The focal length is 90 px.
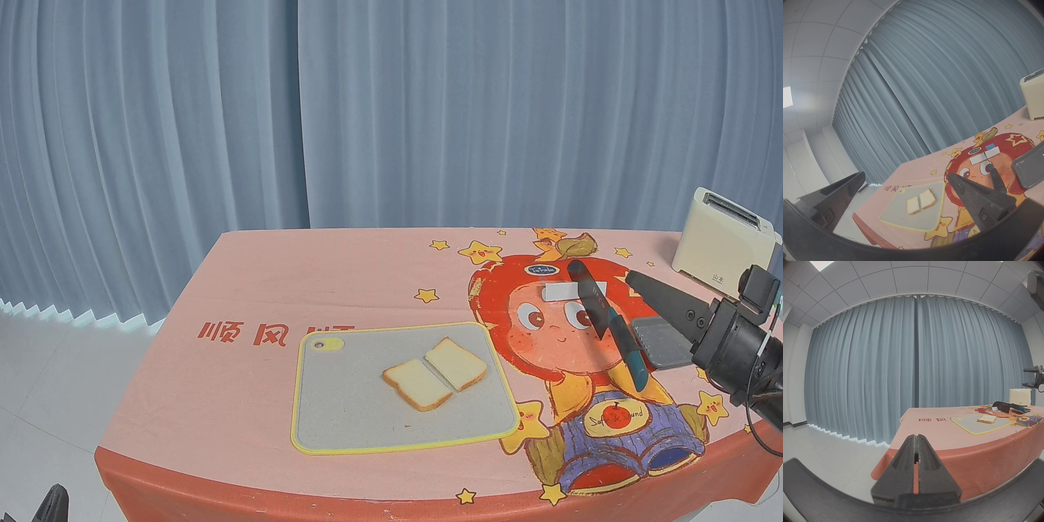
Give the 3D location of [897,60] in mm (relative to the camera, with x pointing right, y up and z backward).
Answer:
(-200, 948, -998)

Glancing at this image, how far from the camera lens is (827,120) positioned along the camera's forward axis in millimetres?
2308

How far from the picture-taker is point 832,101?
1855 mm

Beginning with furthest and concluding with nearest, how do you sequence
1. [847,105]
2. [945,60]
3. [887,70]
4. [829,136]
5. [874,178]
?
[829,136] > [874,178] > [847,105] > [887,70] > [945,60]

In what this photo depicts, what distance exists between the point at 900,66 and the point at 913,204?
1352 mm

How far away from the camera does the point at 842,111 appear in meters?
1.97

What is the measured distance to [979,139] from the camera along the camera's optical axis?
1.326ft

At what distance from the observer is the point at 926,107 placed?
1051mm

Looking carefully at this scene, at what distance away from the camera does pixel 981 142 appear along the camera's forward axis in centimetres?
37.0

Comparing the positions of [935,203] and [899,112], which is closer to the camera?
[935,203]

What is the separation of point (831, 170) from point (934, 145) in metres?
3.38

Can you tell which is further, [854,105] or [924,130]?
[854,105]

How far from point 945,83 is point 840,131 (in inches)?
126.07

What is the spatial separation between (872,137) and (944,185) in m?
1.69

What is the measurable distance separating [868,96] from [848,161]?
2716 millimetres

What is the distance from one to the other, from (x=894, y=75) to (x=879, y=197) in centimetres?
132.3

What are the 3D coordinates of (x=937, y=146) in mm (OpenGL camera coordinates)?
(318, -201, -1137)

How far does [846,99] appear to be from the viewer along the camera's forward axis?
174.0 cm

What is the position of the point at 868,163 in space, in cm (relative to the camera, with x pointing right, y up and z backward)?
(-123.8, -90.5, -214.6)

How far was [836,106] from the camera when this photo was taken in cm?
209.4

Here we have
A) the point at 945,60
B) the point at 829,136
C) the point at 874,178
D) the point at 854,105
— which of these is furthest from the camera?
the point at 829,136

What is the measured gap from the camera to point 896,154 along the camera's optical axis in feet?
5.01
